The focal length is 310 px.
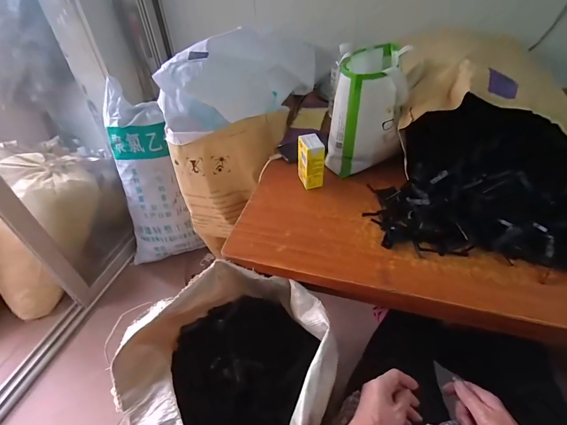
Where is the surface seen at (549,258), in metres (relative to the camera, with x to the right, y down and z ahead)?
(0.465, 0.080, 0.539)

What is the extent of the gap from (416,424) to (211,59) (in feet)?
2.747

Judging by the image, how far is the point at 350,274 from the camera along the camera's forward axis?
55.9cm

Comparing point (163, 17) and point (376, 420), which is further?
point (163, 17)

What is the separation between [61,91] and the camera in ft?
4.510

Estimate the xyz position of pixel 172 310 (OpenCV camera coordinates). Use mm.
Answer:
(-191, 168, 529)

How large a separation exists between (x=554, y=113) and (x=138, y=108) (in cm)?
118.1

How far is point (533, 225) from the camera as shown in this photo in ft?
1.765

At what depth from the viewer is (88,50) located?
1.251 metres

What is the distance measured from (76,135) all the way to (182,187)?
1012 millimetres

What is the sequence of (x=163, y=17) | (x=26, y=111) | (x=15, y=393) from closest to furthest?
1. (x=15, y=393)
2. (x=163, y=17)
3. (x=26, y=111)

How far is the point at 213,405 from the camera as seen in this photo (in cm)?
56.5

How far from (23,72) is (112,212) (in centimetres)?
67.3

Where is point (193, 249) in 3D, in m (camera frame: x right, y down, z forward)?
(-0.380, 0.157, 1.298)

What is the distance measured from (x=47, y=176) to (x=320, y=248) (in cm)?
98.5

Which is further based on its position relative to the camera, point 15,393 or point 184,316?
point 15,393

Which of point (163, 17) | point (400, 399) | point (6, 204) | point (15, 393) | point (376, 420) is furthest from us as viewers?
point (163, 17)

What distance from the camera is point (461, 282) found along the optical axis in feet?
1.760

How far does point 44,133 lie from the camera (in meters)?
1.551

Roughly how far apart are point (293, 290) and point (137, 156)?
2.642 feet

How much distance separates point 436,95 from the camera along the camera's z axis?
1.992 ft

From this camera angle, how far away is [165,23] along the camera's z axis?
126.7 centimetres

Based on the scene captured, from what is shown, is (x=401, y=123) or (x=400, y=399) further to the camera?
(x=401, y=123)
